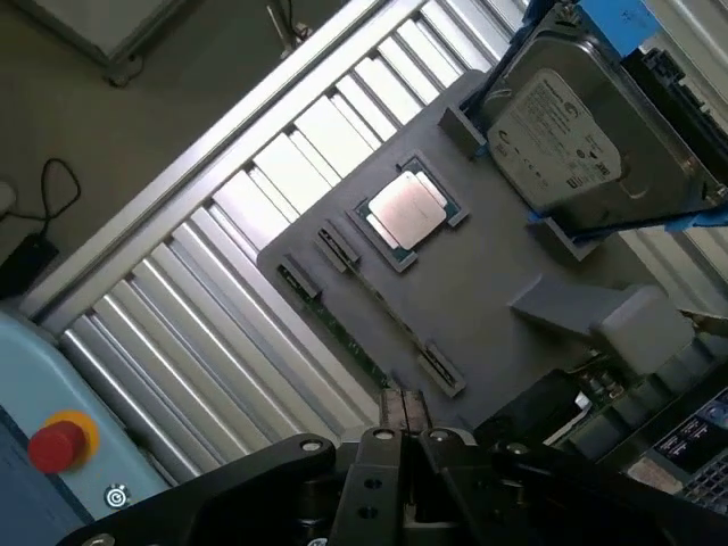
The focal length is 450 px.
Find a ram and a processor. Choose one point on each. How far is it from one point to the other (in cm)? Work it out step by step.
Ram: pixel (352, 341), depth: about 31.2 cm
Processor: pixel (403, 212), depth: about 29.9 cm
Offset in the image plane: about 9.5 cm
Depth offset = 31.2 - 29.9 = 1.3 cm
Distance = sqrt(offset in the image plane^2 + depth offset^2) = sqrt(9.5^2 + 1.3^2) = 9.6 cm
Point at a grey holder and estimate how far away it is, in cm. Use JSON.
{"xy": [477, 306], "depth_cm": 31.4}
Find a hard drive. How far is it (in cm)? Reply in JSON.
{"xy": [569, 125], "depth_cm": 20.6}
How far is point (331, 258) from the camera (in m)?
0.292
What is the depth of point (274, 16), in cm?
113.8
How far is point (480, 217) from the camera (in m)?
0.312
